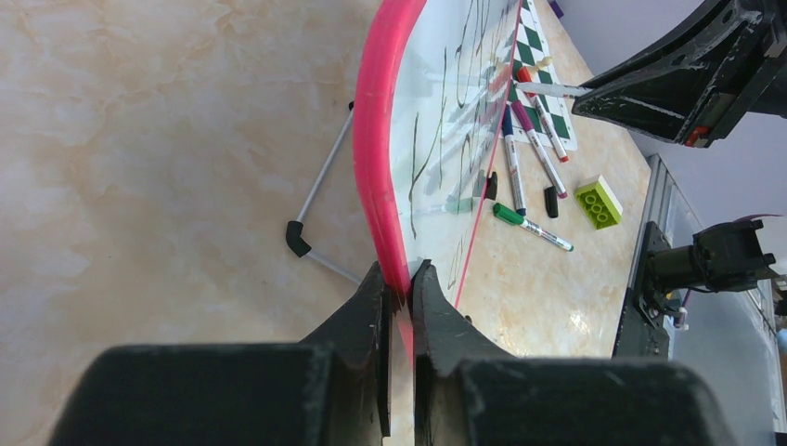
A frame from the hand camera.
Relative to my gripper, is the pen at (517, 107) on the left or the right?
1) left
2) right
2
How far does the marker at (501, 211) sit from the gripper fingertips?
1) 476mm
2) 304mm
2
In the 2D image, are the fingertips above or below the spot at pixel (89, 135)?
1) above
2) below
2
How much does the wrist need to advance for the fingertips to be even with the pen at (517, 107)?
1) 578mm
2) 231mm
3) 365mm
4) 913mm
3
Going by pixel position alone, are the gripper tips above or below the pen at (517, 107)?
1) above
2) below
2
